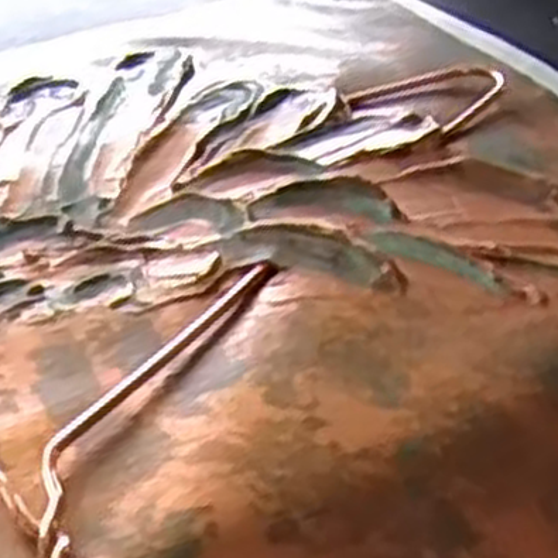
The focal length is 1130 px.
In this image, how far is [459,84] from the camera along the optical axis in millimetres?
358

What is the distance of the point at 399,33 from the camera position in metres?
0.40

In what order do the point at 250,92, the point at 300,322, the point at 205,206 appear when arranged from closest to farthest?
the point at 300,322 < the point at 205,206 < the point at 250,92

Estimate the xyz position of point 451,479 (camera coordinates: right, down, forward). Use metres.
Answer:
(0.035, 0.040, 0.230)

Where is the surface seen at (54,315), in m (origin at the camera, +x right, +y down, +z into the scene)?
(-0.051, 0.008, 0.268)

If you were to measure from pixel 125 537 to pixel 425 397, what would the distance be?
0.220ft

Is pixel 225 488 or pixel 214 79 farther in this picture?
pixel 214 79

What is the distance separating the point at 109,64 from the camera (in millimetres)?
379

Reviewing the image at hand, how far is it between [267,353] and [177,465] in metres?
0.04

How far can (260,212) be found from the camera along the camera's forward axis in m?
0.29

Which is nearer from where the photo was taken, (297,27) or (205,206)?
(205,206)

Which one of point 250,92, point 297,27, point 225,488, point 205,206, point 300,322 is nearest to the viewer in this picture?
point 225,488

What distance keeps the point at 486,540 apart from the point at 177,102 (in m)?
0.18

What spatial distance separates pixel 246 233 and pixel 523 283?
0.07 metres

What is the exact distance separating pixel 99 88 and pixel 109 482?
0.17m

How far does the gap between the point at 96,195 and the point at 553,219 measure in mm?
121

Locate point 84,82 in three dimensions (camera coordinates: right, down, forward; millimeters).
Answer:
(-62, -63, 367)

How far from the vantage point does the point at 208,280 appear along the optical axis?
0.28 metres

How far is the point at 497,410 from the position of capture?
23.8 cm

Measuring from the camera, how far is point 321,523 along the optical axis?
0.22 meters

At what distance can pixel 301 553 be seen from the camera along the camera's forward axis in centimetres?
21.8

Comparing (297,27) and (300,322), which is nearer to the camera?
(300,322)

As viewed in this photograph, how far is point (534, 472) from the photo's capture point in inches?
9.26
